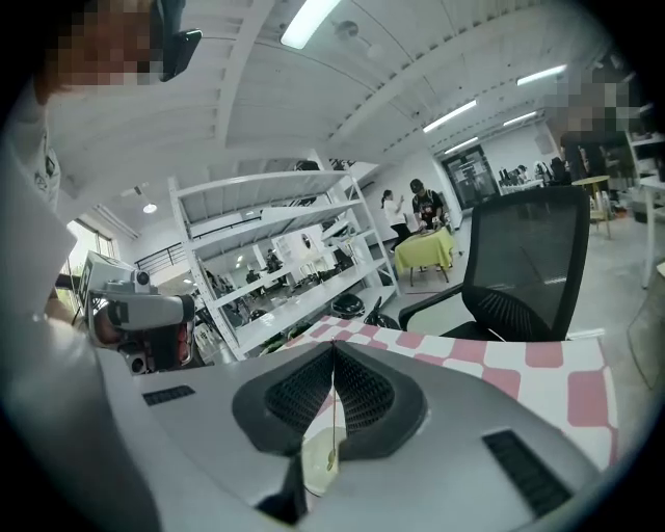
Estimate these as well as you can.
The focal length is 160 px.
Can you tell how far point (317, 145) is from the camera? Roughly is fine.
In this image, the depth of point (317, 145) is roughly 232cm.
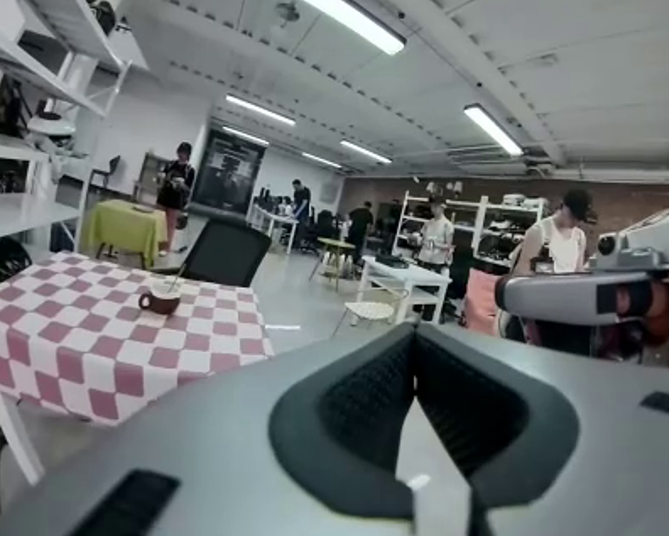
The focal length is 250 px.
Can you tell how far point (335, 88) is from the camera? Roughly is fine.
In this image, the depth of point (335, 88) is roughly 294cm.
